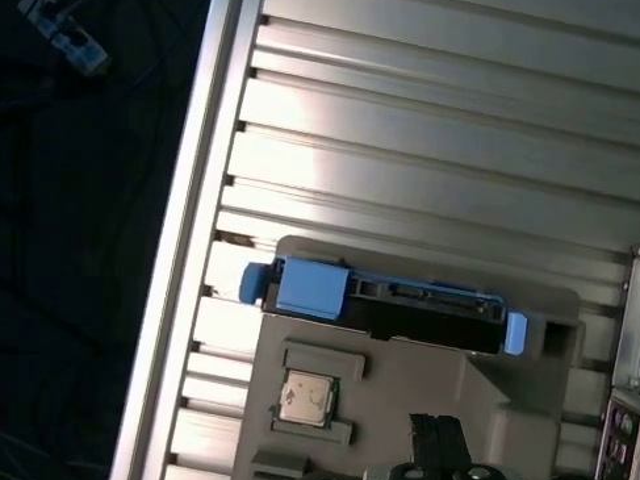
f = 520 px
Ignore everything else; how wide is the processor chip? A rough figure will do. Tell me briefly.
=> 4 cm
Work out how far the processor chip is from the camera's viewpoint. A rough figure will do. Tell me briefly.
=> 35 cm from the camera.
